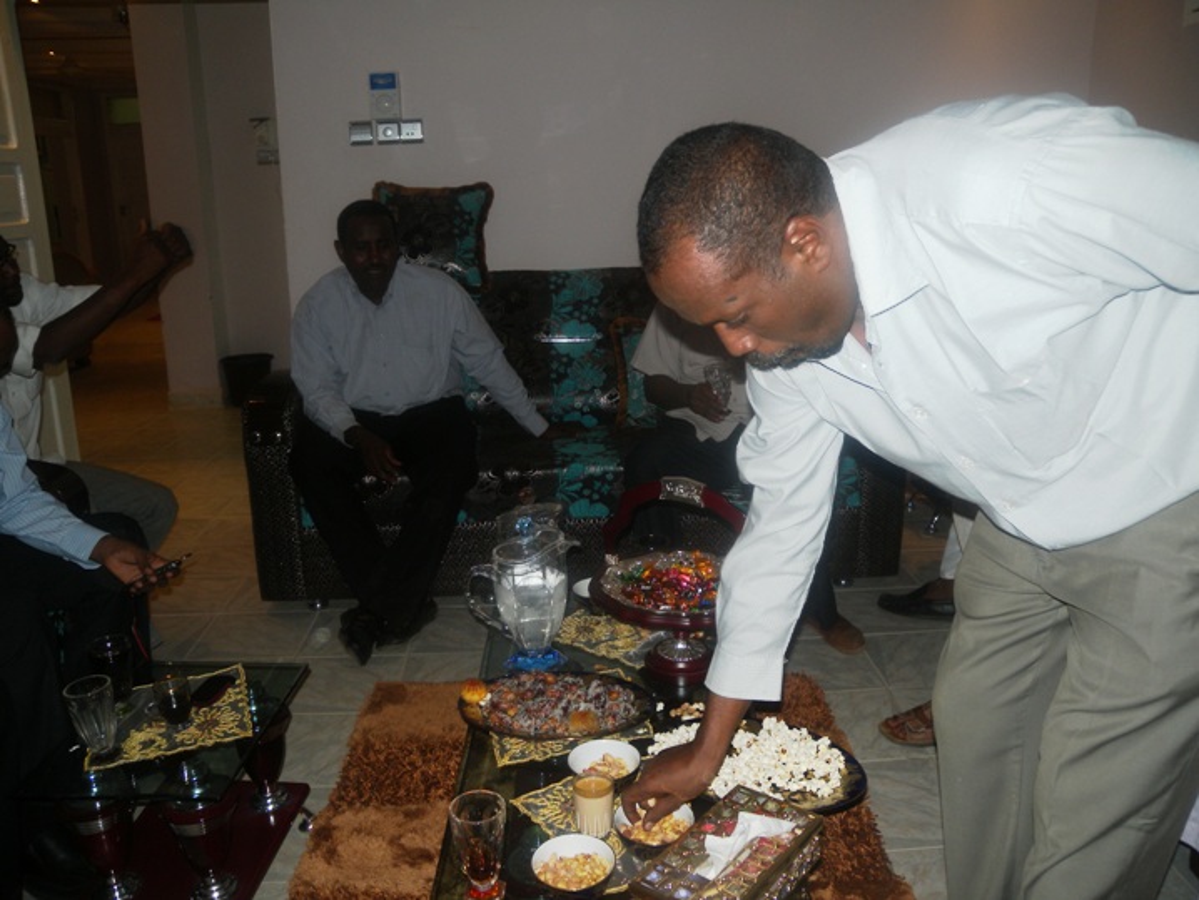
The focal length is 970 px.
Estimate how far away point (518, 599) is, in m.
1.72
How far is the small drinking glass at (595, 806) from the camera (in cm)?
133.1
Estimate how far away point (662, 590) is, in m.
1.75
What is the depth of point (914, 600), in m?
2.84
